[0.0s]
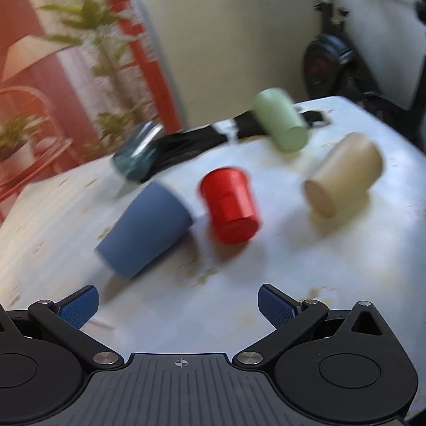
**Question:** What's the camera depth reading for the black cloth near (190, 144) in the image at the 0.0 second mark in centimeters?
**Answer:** About 41.7 cm.

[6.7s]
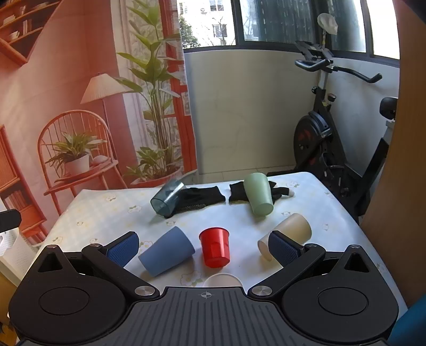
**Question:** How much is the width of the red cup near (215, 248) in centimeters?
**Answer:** About 5.4 cm.

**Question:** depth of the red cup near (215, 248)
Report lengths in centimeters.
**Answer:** About 36.6 cm.

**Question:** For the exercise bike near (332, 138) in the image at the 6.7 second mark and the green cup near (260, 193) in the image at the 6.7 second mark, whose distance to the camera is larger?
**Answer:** The exercise bike.

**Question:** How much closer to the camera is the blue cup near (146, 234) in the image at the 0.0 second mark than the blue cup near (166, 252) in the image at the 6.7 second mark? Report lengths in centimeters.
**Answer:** 11.1 cm.

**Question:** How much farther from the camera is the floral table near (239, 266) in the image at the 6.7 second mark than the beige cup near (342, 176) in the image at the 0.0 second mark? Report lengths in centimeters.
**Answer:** 16.7 cm.

